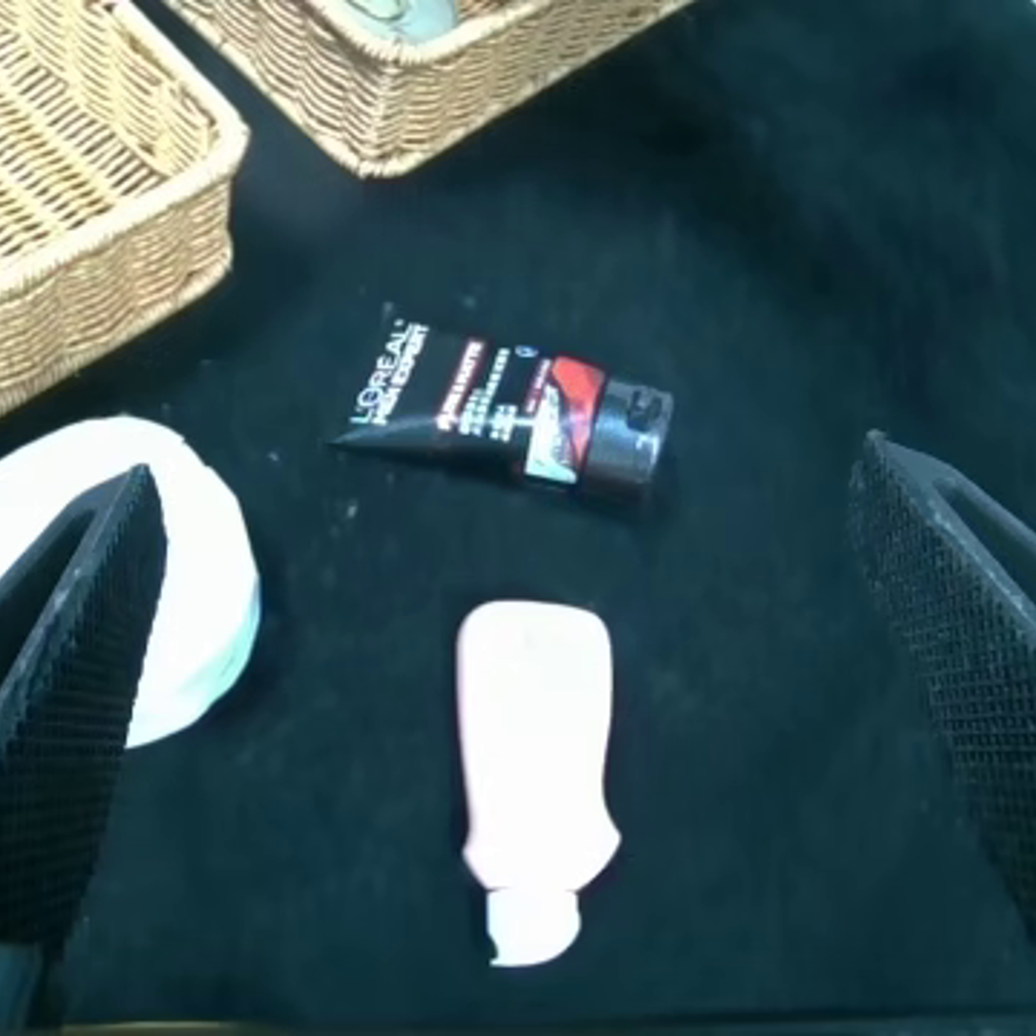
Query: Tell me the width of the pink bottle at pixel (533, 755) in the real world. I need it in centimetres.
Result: 4.7 cm.
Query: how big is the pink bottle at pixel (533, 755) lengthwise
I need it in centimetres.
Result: 11.3 cm.
